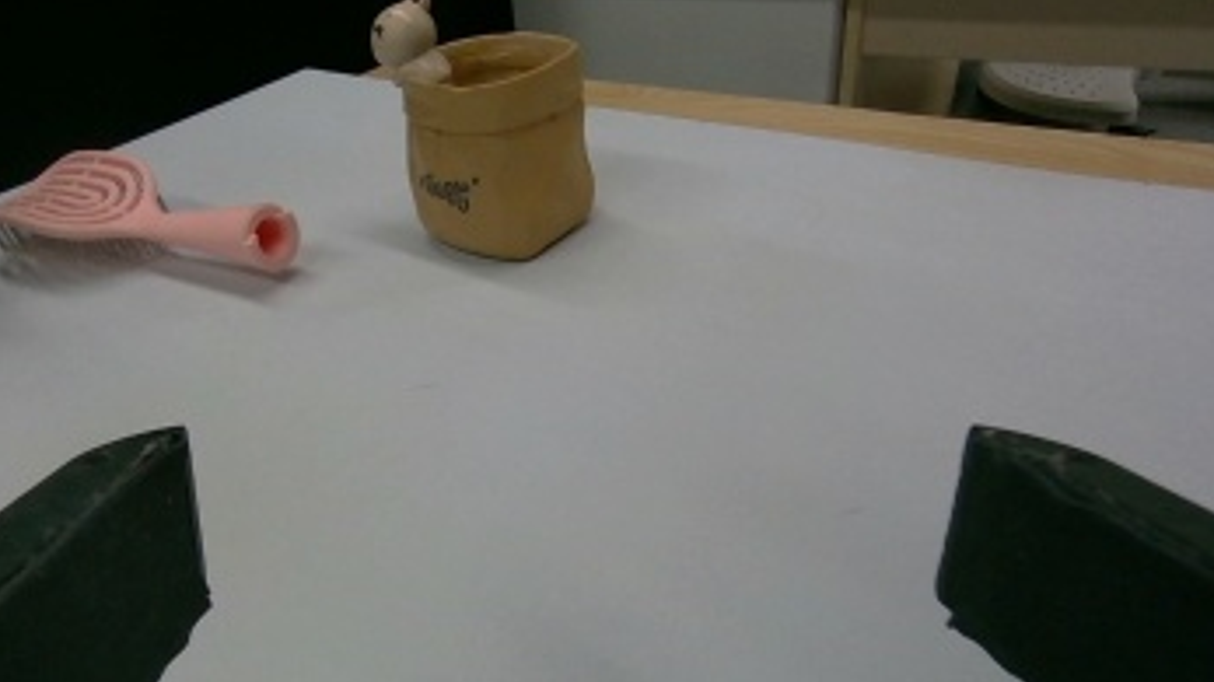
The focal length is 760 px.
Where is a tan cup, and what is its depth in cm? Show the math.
Pixel: (498, 148)
Edge pixels: (411, 158), (581, 139)
Apparent size = sqrt((581 - 411)**2 + (158 - 139)**2) = 171 px
Physical size ~ 7.3 cm
Depth = focal length * physical size / apparent size = 760 * 7.3 / 171 = 32.4 cm
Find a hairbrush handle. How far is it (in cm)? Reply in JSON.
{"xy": [239, 236], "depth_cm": 34.3}
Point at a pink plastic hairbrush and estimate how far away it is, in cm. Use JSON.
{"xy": [89, 201], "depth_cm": 40.8}
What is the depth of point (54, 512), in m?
0.07
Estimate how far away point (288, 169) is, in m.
0.48
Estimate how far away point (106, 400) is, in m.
0.30
